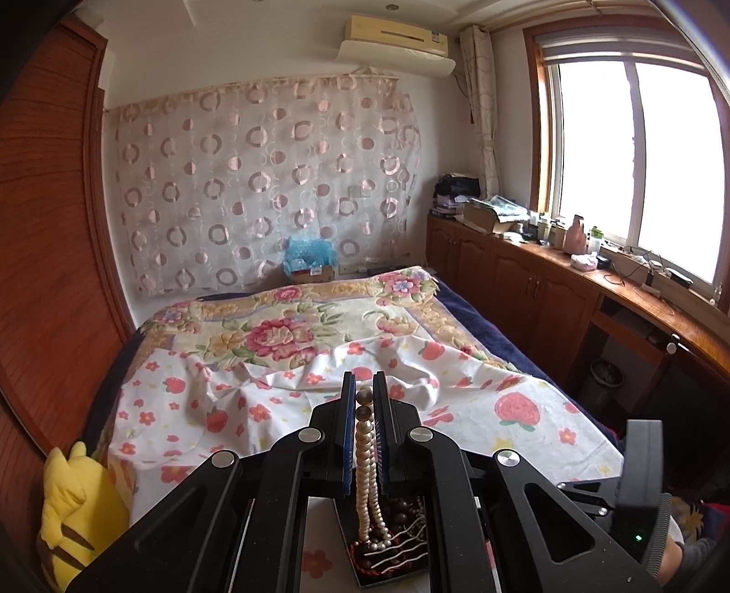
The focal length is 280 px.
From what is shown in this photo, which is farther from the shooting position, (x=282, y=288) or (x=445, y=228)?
(x=445, y=228)

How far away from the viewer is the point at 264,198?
1.728 metres

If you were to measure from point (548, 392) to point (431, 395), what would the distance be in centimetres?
34.5

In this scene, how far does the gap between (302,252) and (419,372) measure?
1.451 meters

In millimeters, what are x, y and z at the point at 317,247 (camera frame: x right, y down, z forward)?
(-339, -459, 1982)

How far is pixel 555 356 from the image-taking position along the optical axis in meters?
1.241

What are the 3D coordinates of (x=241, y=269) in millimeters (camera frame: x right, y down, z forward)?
(-892, -296, 1879)

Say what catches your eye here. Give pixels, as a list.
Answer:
- pearl necklace [367, 460]
- window [634, 155]
- bedsheet [319, 397]
- black tray [392, 568]

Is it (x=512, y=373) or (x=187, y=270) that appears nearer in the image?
(x=512, y=373)

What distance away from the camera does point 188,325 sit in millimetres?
1044

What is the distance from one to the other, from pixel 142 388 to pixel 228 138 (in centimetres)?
160.2

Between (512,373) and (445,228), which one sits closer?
(512,373)

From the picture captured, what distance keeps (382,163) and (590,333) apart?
173.7 cm

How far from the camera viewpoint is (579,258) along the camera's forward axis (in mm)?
1063

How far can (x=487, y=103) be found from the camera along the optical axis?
1.504 meters

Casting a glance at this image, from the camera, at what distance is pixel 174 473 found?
10.50 inches

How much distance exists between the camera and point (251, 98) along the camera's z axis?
1354mm

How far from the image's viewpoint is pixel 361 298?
131.9cm
